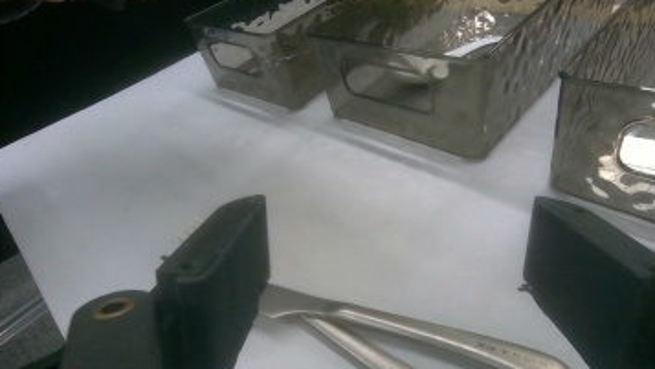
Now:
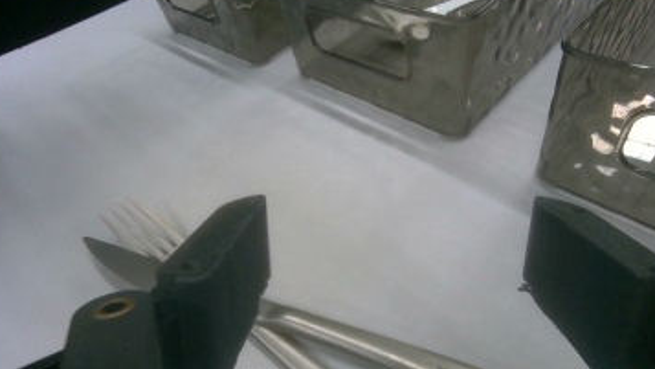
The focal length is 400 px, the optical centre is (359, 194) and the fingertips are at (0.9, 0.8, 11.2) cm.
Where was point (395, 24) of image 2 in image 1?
[419, 67]
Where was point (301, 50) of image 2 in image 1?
[335, 94]
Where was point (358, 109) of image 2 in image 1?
[387, 141]
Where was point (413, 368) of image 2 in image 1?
[456, 345]
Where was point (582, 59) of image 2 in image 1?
[578, 84]
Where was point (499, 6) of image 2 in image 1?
[505, 48]
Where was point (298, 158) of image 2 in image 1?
[337, 184]
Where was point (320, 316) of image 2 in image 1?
[372, 309]
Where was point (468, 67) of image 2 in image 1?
[483, 99]
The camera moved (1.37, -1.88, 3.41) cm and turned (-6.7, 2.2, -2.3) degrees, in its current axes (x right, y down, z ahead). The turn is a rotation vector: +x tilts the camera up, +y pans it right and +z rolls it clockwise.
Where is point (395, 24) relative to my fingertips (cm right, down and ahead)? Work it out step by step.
Match in image 1: (419, 67)
Lens distortion: small
Without the rotation = (419, 67) rotated by (6.7, -2.2, 2.3) degrees = (412, 16)
Parallax in x = 412 − 395 = 17 px
Pixels from centre = 412 − 359 = 53 px
Depth = (focal length × move right − pixels from centre × move ahead) ÷ parallax = (400 × 1.37 − 53 × 3.41) ÷ 17 = (548 − 180.73) ÷ 17 = 367.27 ÷ 17 = 21.6 cm
Right of the camera = (x − centre x) × depth ÷ focal length = (395 − 359) × 21.6 ÷ 400 = 1.9 cm
Down from the camera = (y − centre y) × depth ÷ focal length = (24 − 194) × 21.6 ÷ 400 = -9.2 cm
From the fingertips = (right, down, depth) − fingertips = (1.9, -9.2, 21.6) − (0.9, 0.8, 11.2) = (1.0, -10.0, 10.4) cm
Is that point where the fingertips would close? no
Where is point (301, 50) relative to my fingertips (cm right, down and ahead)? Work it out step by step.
Match in image 1: (335, 94)
Lens distortion: small
Without the rotation = (335, 94) rotated by (6.7, -2.2, 2.3) degrees = (324, 41)
Parallax in x = 324 − 301 = 23 px
Pixels from centre = 324 − 359 = -35 px
Depth = (focal length × move right − pixels from centre × move ahead) ÷ parallax = (400 × 1.37 − (-35) × 3.41) ÷ 23 = (548 − (-119.35)) ÷ 23 = 667.35 ÷ 23 = 29.0 cm
Right of the camera = (x − centre x) × depth ÷ focal length = (301 − 359) × 29.0 ÷ 400 = -4.2 cm
Down from the camera = (y − centre y) × depth ÷ focal length = (50 − 194) × 29.0 ÷ 400 = -10.4 cm
From the fingertips = (right, down, depth) − fingertips = (-4.2, -10.4, 29.0) − (0.9, 0.8, 11.2) = (-5.1, -11.2, 17.8) cm
Is that point where the fingertips would close? no
